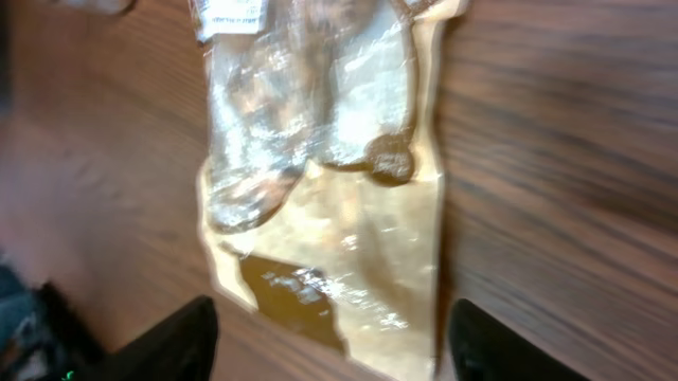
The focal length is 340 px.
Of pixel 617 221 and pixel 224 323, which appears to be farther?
pixel 224 323

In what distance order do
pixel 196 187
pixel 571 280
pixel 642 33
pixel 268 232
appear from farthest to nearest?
pixel 196 187, pixel 268 232, pixel 571 280, pixel 642 33

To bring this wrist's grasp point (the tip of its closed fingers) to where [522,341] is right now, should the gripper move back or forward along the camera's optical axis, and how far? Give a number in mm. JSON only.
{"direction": "back", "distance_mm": 28}

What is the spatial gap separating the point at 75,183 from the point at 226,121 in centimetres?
25.9

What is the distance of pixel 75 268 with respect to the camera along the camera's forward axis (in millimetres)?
381

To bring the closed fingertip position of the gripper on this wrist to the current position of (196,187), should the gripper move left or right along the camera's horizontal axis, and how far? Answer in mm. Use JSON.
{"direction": "left", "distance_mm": 96}

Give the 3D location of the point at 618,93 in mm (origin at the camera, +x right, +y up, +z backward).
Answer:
(91, 31, -110)

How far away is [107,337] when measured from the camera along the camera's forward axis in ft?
1.20

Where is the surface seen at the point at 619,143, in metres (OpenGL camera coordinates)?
(0.093, 0.015, -0.112)

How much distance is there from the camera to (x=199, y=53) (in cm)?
21.2

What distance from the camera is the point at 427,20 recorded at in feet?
0.45

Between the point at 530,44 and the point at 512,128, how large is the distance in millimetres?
29

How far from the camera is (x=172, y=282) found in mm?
276

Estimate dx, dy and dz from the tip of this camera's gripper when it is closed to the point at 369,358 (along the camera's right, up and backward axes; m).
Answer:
(0.017, -0.050, -0.078)

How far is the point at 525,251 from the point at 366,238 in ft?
0.21

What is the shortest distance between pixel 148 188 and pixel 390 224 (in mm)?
209

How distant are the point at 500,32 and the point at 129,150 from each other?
10.73 inches

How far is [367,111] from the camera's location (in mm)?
149

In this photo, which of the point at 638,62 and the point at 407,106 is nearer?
the point at 638,62

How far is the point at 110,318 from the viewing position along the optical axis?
13.95 inches

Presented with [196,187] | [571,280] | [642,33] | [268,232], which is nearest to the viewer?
[642,33]

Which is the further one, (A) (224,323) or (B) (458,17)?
(A) (224,323)

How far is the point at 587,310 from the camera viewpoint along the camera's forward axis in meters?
0.12

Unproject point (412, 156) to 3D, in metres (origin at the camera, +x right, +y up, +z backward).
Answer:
(0.032, 0.014, -0.145)

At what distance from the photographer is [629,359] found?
0.12 metres

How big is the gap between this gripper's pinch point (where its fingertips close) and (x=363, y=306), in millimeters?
70

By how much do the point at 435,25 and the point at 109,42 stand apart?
10.06 inches
